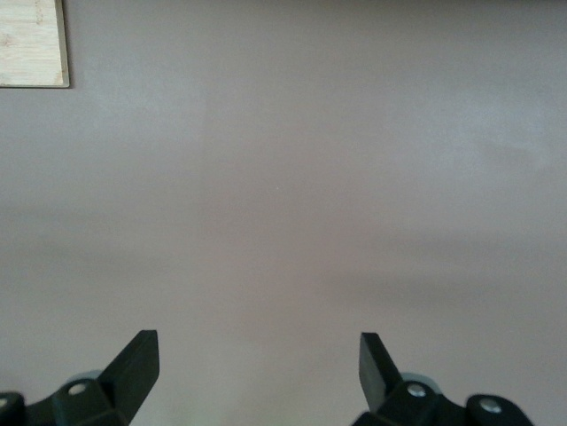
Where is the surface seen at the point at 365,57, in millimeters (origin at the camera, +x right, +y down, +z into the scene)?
(125, -247, 536)

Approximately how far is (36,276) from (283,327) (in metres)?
0.456

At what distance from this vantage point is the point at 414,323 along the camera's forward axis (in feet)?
2.044

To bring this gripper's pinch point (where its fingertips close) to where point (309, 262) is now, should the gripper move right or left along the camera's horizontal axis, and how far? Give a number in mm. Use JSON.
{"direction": "right", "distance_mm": 53}

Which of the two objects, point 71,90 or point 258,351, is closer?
point 71,90

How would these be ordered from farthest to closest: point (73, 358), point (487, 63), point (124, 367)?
1. point (73, 358)
2. point (487, 63)
3. point (124, 367)

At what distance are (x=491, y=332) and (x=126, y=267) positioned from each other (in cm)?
67.4

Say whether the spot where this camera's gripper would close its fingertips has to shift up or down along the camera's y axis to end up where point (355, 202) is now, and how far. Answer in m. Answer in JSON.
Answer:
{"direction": "up", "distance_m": 0.079}

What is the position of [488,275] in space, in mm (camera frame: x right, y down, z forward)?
(360, 108, 604)

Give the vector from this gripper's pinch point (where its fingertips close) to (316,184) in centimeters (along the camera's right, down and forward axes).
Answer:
(6.3, -11.0, 41.2)

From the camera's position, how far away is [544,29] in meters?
0.525

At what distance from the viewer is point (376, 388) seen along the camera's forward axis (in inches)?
4.80

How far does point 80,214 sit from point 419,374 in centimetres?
68.2

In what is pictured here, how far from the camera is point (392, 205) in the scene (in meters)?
0.582

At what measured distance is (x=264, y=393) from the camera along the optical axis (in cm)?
65.5

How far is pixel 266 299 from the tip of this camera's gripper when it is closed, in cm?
46.3

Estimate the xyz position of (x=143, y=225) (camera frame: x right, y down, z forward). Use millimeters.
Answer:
(-247, 20, 593)

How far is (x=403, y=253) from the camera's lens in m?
0.598

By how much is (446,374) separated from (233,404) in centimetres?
41.0

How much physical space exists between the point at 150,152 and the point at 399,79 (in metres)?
0.421

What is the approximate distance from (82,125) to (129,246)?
8.46 inches

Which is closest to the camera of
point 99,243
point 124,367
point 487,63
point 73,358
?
point 124,367

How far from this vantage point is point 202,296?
2.026ft

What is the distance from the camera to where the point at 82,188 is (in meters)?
0.581

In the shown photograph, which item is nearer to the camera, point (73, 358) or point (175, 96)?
point (175, 96)

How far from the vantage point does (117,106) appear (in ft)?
1.819

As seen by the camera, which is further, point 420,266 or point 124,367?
point 420,266
